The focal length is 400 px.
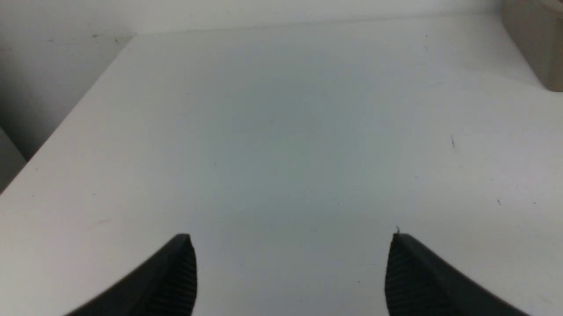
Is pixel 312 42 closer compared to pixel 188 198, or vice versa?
pixel 188 198

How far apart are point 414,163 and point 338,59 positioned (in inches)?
7.60

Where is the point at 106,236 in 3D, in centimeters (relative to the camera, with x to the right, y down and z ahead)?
(-13.5, 5.6, 30.5)

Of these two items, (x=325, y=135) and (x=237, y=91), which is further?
(x=237, y=91)

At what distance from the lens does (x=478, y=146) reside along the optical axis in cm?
33.8

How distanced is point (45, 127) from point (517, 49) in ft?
2.424

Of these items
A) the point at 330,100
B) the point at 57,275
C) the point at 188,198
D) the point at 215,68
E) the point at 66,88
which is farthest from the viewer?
the point at 66,88

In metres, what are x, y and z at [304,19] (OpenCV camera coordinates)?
(0.029, -0.199, 0.554)

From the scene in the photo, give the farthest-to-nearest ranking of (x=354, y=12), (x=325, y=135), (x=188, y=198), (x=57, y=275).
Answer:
(x=354, y=12)
(x=325, y=135)
(x=188, y=198)
(x=57, y=275)

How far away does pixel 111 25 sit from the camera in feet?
1.879

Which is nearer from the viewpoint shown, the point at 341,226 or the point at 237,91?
the point at 341,226

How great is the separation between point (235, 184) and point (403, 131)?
16.0cm

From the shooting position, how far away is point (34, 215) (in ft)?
1.078

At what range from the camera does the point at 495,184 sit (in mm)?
305

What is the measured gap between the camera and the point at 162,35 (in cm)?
57.6

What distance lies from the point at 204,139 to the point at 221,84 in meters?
0.099

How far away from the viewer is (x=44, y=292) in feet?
0.896

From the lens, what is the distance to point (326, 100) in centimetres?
41.2

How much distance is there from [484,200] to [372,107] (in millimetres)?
144

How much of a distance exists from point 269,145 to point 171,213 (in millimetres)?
108

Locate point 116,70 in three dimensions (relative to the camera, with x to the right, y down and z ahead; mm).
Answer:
(-213, -118, 510)

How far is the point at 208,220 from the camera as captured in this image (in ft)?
1.006

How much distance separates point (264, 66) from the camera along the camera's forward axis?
0.478 meters
